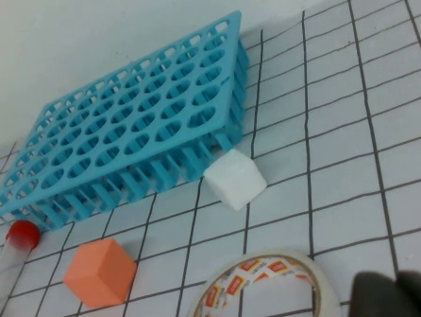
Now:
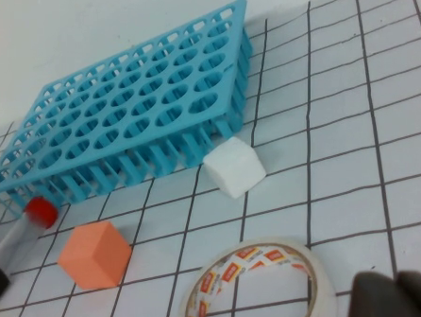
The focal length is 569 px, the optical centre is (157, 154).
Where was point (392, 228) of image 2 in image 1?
[393, 235]
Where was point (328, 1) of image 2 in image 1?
[322, 9]
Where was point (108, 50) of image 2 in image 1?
[106, 67]
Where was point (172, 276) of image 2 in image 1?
[177, 291]
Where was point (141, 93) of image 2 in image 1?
[140, 109]
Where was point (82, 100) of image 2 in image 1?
[83, 118]
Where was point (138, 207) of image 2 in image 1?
[141, 223]
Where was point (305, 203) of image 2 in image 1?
[306, 213]
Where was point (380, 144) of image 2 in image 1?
[379, 150]
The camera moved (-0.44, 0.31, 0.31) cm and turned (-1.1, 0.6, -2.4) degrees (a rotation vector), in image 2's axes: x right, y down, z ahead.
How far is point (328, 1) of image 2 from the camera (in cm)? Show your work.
Match in image 1: (322, 9)
Lens distortion: small
Without the rotation = (322, 9) rotated by (1.1, -0.6, 2.4) degrees = (323, 5)
Parallax in x = 323 - 328 = -5 px, too small to triangulate
Estimated depth ≈ 57.9 cm
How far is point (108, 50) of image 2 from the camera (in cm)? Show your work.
Match in image 1: (106, 67)
Lens distortion: small
Without the rotation = (106, 67) rotated by (1.1, -0.6, 2.4) degrees = (104, 54)
Parallax in x = 104 - 108 = -4 px, too small to triangulate
Estimated depth ≈ 70.6 cm
